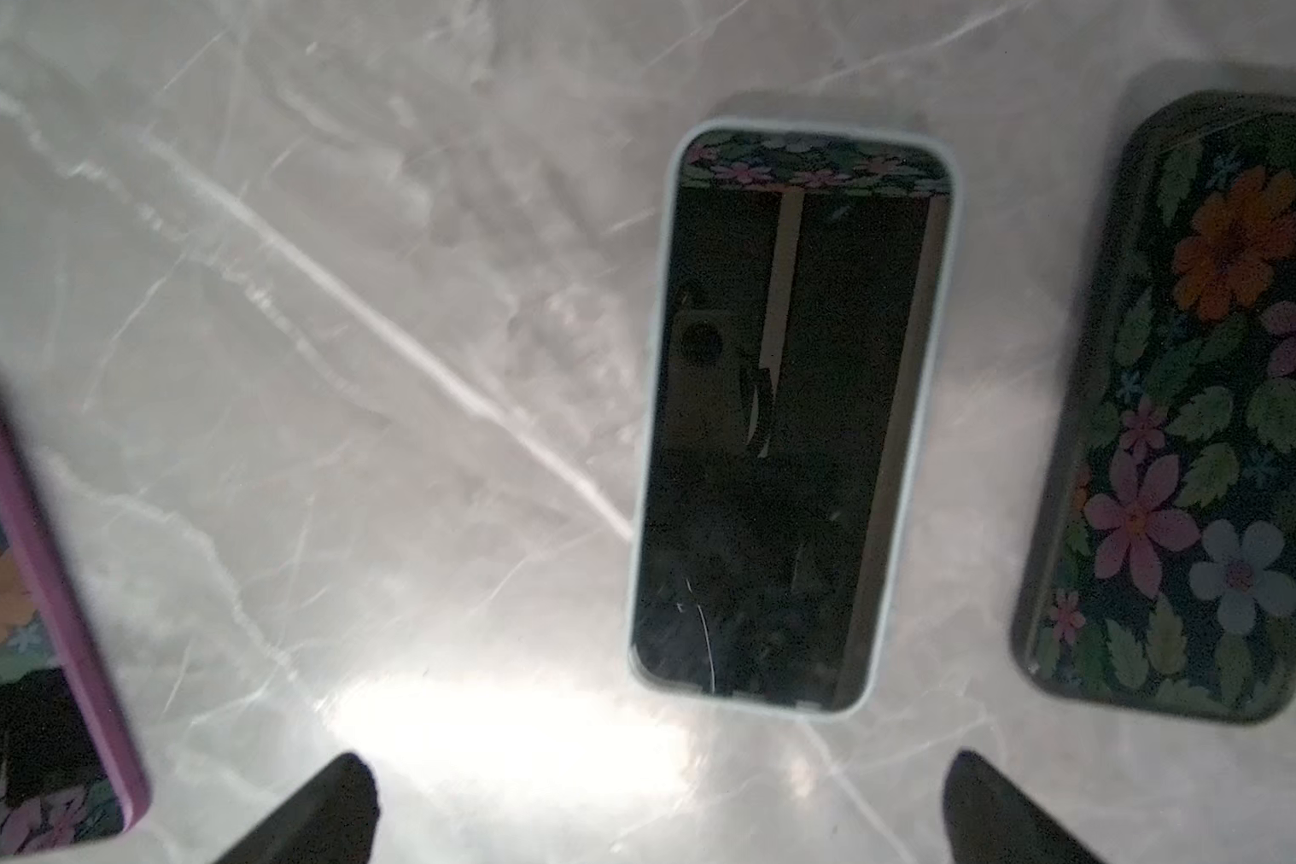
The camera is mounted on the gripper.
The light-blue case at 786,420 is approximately 7 centimetres in width.
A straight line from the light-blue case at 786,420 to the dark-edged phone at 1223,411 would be 11 centimetres long.
